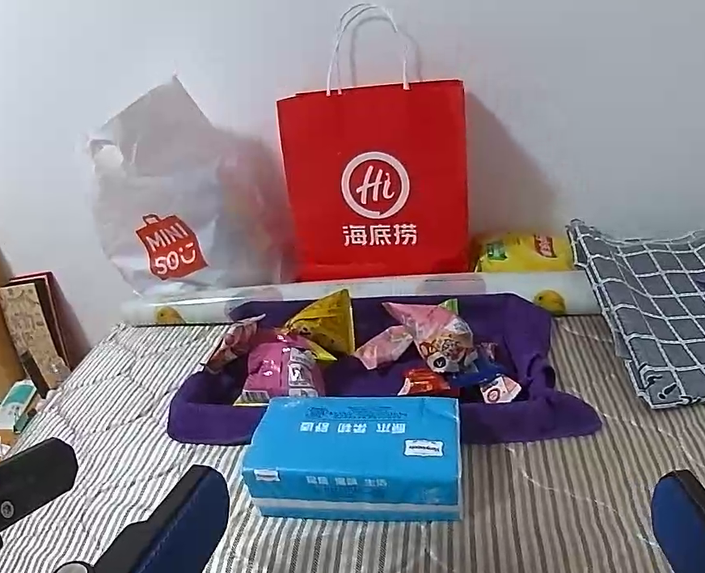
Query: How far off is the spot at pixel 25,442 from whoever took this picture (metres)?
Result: About 0.465 m from the camera.
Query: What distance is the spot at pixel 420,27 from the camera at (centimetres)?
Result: It's roughly 59.3 cm from the lens.
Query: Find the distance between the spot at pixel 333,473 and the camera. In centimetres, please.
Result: I'd estimate 32.0 cm.
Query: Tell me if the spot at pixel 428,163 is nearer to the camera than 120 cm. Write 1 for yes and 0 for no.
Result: 1
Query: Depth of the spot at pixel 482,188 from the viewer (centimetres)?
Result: 68.6 cm from the camera.
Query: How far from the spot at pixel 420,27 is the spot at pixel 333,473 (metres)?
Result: I'd say 0.548 m.
